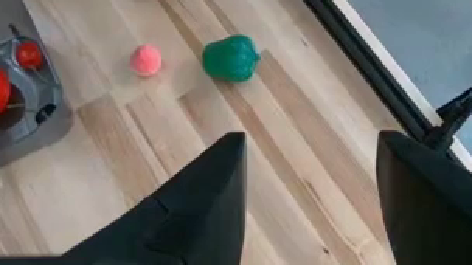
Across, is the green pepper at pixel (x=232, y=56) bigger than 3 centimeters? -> Yes.
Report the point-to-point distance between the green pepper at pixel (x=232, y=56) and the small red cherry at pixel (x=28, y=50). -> Roughly 20.4 centimeters.
